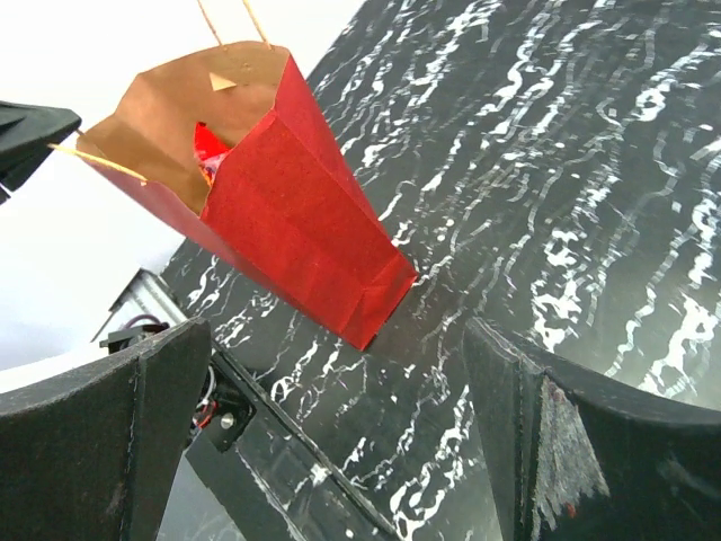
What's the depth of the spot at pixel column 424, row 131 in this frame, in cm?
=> 62.0 centimetres
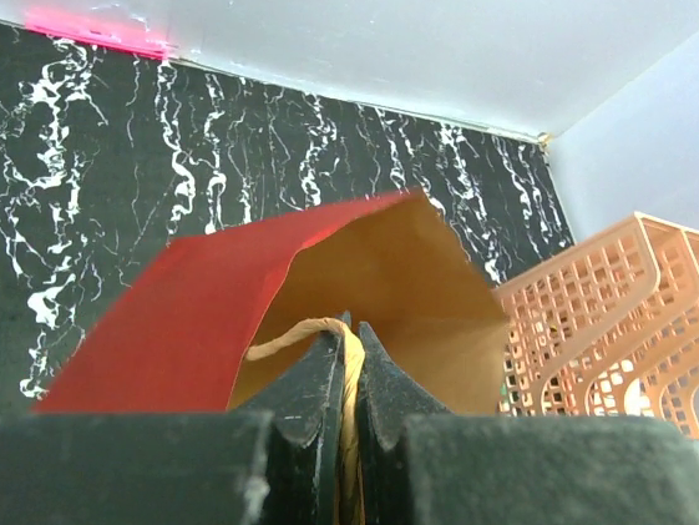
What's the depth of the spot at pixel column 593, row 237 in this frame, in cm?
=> 54.7 centimetres
